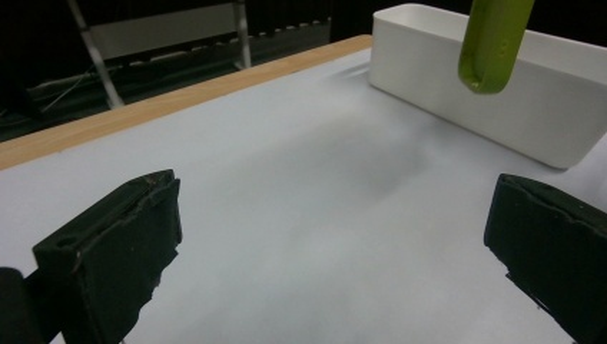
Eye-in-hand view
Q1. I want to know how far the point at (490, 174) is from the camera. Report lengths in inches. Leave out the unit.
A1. 12

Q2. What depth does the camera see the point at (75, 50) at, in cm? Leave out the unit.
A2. 168

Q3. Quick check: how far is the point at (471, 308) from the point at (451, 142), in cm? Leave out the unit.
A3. 20

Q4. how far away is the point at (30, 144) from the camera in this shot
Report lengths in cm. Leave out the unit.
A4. 37

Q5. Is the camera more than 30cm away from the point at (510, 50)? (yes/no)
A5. no

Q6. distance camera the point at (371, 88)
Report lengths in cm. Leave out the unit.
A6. 44

